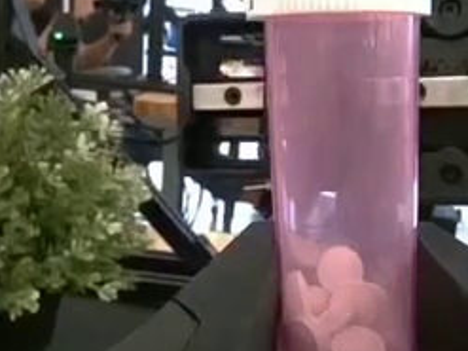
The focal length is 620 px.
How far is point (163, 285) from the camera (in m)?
0.57
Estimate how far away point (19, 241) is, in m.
0.36
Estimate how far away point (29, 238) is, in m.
0.36
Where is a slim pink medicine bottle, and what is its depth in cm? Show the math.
Pixel: (342, 194)
Edge pixels: (271, 178), (417, 178)
Apparent span = 417 - 271 = 146 px
Physical span ~ 2.1 cm
Depth = focal length * physical span / apparent span = 620 * 2.1 / 146 = 8.9 cm
